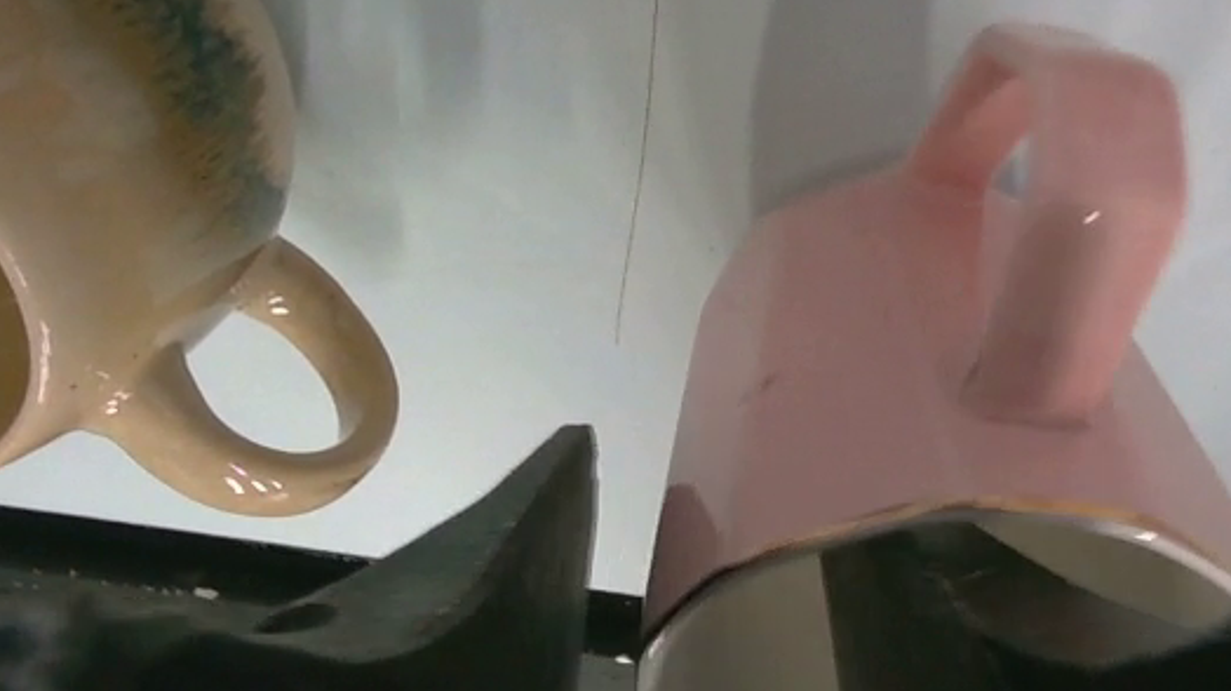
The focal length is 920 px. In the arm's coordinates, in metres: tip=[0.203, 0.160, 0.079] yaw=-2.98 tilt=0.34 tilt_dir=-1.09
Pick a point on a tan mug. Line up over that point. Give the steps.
Tan mug: pixel (90, 170)
Spot straight below the gripper: (703, 443)
Offset right in the image ≈ -0.078 m
Offset up in the image ≈ 0.050 m
Image right, in the arm's axes = (cos(yaw), sin(yaw)) = (cos(-2.98), sin(-2.98)) = (-0.987, -0.161)
Image up, in the arm's axes = (-sin(yaw), cos(yaw)) = (0.161, -0.987)
Move = offset right · image right + offset up · image up = -0.078 · (-0.987, -0.161) + 0.050 · (0.161, -0.987) = (0.085, -0.037) m
New position = tip + move = (0.203, 0.160) + (0.085, -0.037) = (0.288, 0.123) m
Length of the move = √(0.085² + (-0.037)²) = 0.093 m
Lined up before moving (within 0.02 m)? 0.093 ≥ 0.02, so no
